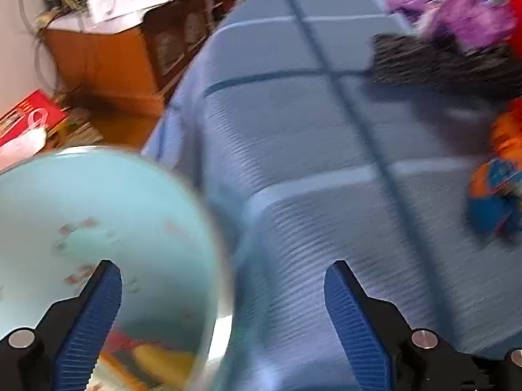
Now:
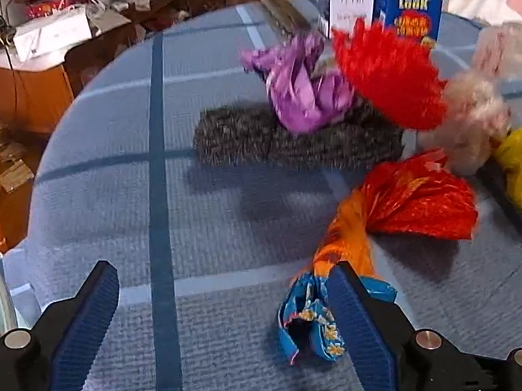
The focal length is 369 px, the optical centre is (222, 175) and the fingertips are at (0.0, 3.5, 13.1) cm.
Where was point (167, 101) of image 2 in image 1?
[316, 34]
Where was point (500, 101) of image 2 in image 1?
out of view
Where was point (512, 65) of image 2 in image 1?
out of view
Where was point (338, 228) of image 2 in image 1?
[506, 133]
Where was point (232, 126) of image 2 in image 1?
[407, 47]
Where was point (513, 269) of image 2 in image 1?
out of view
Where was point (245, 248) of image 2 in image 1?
[435, 143]
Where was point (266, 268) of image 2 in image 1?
[457, 158]
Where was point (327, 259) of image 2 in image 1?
[512, 149]
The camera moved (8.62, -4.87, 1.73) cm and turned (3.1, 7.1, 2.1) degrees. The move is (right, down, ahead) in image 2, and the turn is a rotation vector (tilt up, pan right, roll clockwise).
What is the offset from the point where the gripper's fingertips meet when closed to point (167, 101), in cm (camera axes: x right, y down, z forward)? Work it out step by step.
In image 1: (316, 34)
Lens distortion: too large to triangulate
Depth by eye: about 29.5 cm
Right of the camera = (x - centre x) * depth / focal length = (167 - 222) * 29.5 / 369 = -4.4 cm
Down from the camera = (y - centre y) * depth / focal length = (101 - 175) * 29.5 / 369 = -5.9 cm
From the fingertips = (right, down, depth) - fingertips = (-4.4, -5.9, 29.5) - (0.0, 3.5, 13.1) = (-4.4, -9.4, 16.4) cm
Between the fingers? no
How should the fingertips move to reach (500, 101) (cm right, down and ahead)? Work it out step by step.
In image 1: out of view, so can't triangulate
Depth by eye: about 17.6 cm
Right of the camera: about 17.2 cm
Down from the camera: about -4.5 cm
From the fingertips = (right, down, depth) - fingertips = (17.2, -4.5, 17.6) - (0.0, 3.5, 13.1) = (17.2, -8.0, 4.5) cm
Between the fingers? no
